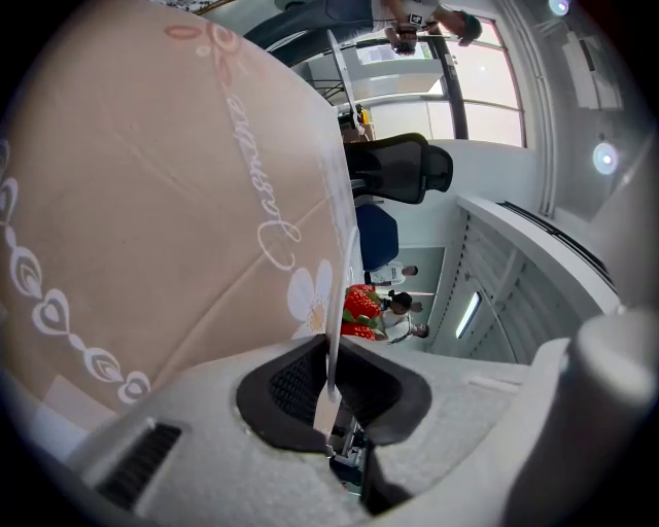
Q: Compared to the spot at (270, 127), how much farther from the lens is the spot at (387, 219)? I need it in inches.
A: Around 34.8 in deeper.
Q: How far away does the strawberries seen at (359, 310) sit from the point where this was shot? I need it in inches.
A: 5.5 in from the camera.
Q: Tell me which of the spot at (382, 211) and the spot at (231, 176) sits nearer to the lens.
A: The spot at (231, 176) sits closer.
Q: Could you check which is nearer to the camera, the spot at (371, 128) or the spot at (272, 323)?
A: The nearer one is the spot at (272, 323).
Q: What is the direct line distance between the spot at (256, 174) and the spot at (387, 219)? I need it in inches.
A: Around 40.2 in.
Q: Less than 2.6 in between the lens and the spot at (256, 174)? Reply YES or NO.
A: NO
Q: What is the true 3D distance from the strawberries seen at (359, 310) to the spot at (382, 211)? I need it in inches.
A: I get 39.6 in.
